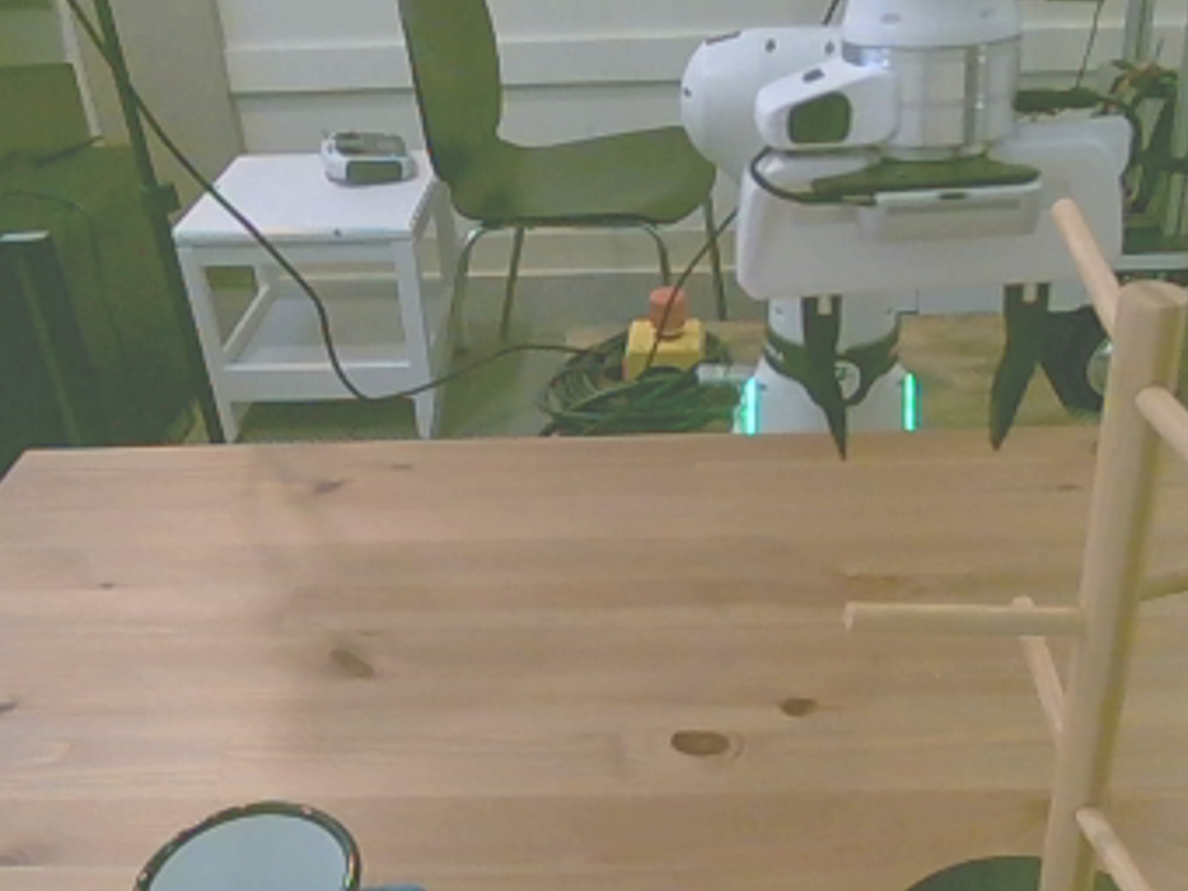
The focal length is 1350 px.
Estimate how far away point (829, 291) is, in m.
0.717
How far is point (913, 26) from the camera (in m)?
0.626
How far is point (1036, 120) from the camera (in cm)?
67.9
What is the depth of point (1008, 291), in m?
0.715
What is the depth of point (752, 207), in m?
0.684
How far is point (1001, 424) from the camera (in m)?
0.751
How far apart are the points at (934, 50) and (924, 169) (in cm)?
5.7
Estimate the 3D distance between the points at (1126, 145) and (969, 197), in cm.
8.4
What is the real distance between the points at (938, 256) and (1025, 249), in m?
0.045
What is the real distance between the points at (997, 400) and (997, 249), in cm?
8.8
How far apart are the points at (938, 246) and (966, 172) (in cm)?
4.2
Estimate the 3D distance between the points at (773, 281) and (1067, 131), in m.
0.163
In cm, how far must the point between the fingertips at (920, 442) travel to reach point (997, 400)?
5.0
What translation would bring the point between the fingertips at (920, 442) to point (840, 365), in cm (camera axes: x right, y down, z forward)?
-5.1, -4.0, -3.3
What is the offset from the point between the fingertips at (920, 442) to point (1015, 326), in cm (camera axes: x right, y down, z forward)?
4.1, -5.9, -4.5
